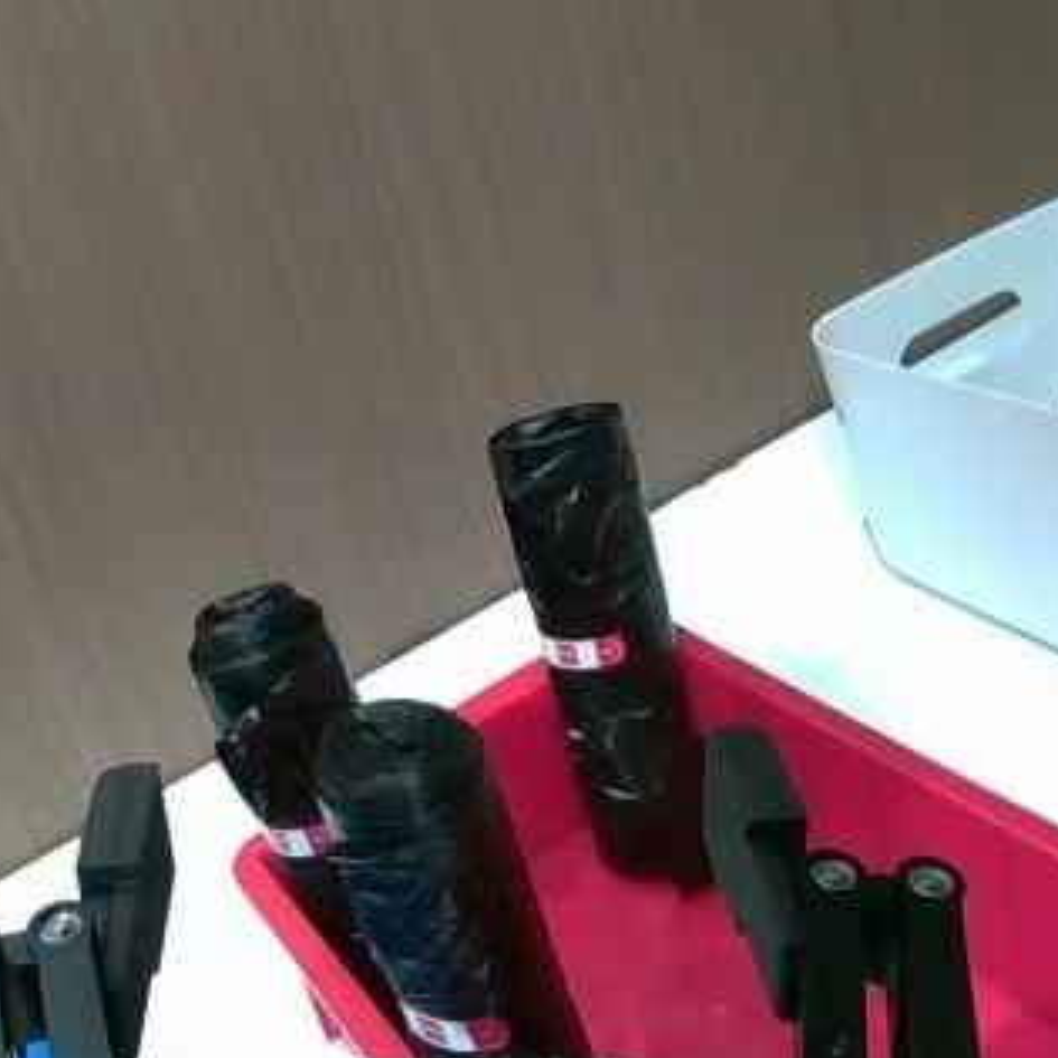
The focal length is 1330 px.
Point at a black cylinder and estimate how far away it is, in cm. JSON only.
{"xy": [424, 844], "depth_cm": 29.2}
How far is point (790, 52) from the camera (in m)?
0.69
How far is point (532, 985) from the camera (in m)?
0.31
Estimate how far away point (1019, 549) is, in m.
0.50
